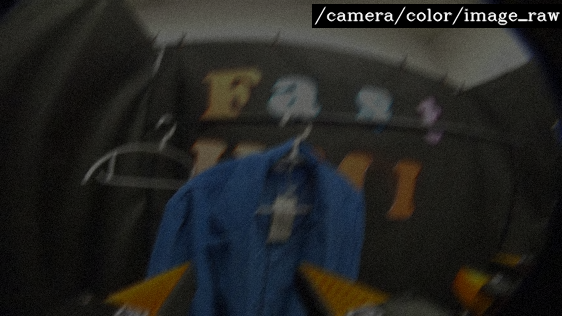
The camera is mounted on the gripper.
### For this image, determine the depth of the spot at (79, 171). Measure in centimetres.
46.9 cm

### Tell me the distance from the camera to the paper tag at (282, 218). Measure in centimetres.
34.7 cm

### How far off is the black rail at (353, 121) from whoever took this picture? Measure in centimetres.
33.0 cm

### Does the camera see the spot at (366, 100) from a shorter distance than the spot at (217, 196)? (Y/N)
N

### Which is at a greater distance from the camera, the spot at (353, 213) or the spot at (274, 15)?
The spot at (274, 15)

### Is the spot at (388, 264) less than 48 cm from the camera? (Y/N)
N

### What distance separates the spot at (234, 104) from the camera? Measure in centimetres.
89.5 cm

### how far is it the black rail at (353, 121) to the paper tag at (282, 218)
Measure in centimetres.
22.3 cm

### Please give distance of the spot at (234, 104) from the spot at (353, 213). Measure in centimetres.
73.8 cm

